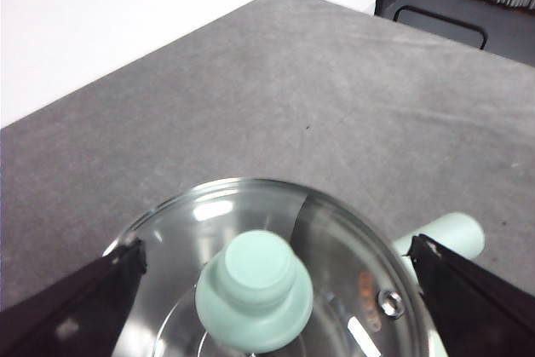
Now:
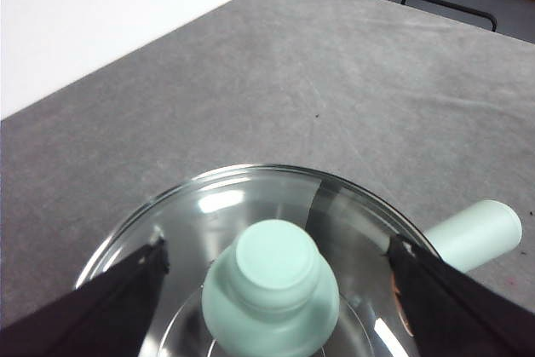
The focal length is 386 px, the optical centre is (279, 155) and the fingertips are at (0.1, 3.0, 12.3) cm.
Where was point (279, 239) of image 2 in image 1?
[261, 247]
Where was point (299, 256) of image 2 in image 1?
[278, 261]
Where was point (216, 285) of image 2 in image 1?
[208, 284]
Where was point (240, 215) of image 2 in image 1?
[232, 222]
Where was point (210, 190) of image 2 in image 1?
[204, 201]
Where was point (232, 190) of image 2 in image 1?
[224, 201]
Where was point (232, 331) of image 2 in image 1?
[220, 323]
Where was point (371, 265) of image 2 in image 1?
[344, 269]
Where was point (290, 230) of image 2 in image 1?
[271, 240]
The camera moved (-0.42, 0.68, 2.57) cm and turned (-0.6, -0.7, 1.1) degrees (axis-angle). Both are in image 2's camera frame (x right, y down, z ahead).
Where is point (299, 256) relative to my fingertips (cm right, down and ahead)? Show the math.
In image 1: (278, 261)
Lens distortion: small
Corrected for the turn = (278, 261) rotated by (0.6, 0.7, -1.1) degrees = (285, 257)
Shift in x = 285 - 299 = -14 px
Pixels from centre = 285 - 279 = 6 px
Depth = (focal length * move right - pixels from centre * move ahead) / shift = (386 * (-0.42) - 6 * 2.57) / (-14) = (-162.12 - 15.42) / (-14) = -177.54 / (-14) = 12.7 cm
Right of the camera = (x - centre x) * depth / focal length = (299 - 279) * 12.7 / 386 = 0.7 cm
Down from the camera = (y - centre y) * depth / focal length = (256 - 155) * 12.7 / 386 = 3.3 cm
From the fingertips = (right, down, depth) - fingertips = (0.7, 3.3, 12.7) - (0.1, 3.0, 12.3) = (0.6, 0.3, 0.4) cm
Between the fingers? yes
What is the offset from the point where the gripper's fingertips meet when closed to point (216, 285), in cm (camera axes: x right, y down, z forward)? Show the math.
In image 1: (208, 284)
Lens distortion: small
Corrected for the turn = (208, 284) rotated by (0.6, 0.7, -1.1) degrees = (216, 281)
Shift in y = 281 - 285 = -4 px, too small to triangulate
Estimated depth ≈ 13.8 cm
Right of the camera = (x - centre x) * depth / focal length = (216 - 279) * 13.8 / 386 = -2.3 cm
Down from the camera = (y - centre y) * depth / focal length = (285 - 155) * 13.8 / 386 = 4.6 cm
From the fingertips = (right, down, depth) - fingertips = (-2.3, 4.6, 13.8) - (0.1, 3.0, 12.3) = (-2.4, 1.6, 1.5) cm
Between the fingers? no
